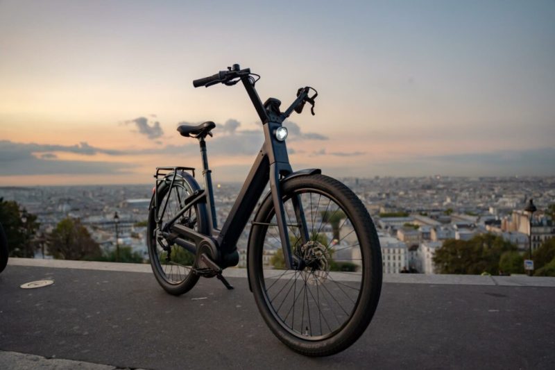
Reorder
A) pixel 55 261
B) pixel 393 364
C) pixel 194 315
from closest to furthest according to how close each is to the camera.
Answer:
pixel 393 364 < pixel 194 315 < pixel 55 261

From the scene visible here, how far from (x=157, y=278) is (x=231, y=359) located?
168cm

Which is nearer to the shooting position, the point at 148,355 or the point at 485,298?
the point at 148,355

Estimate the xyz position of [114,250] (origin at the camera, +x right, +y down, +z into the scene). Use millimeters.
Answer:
(-14077, 5703, 37094)

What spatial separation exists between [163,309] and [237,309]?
0.52m

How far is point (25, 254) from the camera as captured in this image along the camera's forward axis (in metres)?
29.1

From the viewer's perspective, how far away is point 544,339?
2.25 m

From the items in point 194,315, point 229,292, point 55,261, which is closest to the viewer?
point 194,315

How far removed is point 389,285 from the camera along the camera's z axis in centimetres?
348

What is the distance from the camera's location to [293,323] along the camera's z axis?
2.60 metres

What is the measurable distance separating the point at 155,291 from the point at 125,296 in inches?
9.6

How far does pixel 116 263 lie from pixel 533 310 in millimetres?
3923

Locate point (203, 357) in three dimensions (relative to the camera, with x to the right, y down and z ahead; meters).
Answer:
(-0.36, 0.85, 2.11)

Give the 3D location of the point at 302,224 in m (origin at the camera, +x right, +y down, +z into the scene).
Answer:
(0.13, 0.21, 2.25)

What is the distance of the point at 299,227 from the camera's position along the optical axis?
225 cm

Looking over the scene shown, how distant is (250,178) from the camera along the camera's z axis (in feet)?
8.18

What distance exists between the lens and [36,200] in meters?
76.1

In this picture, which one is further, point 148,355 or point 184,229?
point 184,229

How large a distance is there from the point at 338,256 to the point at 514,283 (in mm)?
1789

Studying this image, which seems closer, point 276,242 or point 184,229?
point 276,242

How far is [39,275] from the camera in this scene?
415cm

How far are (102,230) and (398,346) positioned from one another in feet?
264

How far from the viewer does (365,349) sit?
2.16 m
